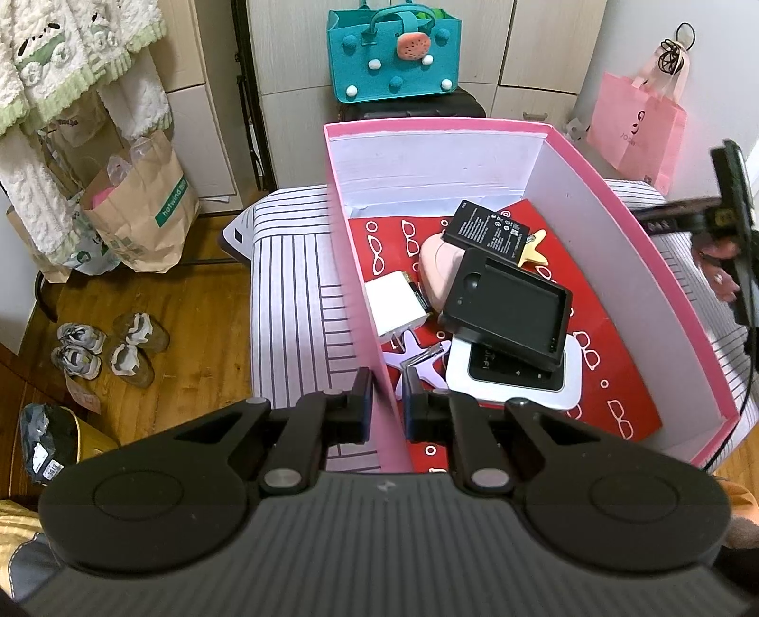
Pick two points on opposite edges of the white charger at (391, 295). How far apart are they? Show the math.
True size ≈ 4.4 cm
Endpoints: (384, 275), (405, 330)
Apparent size = sqrt((405 - 384)^2 + (330 - 275)^2) = 59 px
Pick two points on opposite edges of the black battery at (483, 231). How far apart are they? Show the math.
True size ≈ 6.4 cm
Endpoints: (451, 219), (524, 247)
Apparent size = sqrt((524 - 451)^2 + (247 - 219)^2) = 78 px
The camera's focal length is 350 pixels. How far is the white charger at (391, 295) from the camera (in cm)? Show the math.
Depth = focal length * true size / apparent size = 350 * 4.4 / 59 = 26.1 cm
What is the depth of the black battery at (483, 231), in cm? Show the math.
Depth = focal length * true size / apparent size = 350 * 6.4 / 78 = 28.7 cm
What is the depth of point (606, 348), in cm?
23.7
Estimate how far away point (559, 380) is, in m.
0.220
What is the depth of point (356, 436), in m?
0.094
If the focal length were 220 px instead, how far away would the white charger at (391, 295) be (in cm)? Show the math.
Depth = focal length * true size / apparent size = 220 * 4.4 / 59 = 16.4 cm
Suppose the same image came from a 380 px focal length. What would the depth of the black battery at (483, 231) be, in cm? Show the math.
Depth = focal length * true size / apparent size = 380 * 6.4 / 78 = 31.2 cm
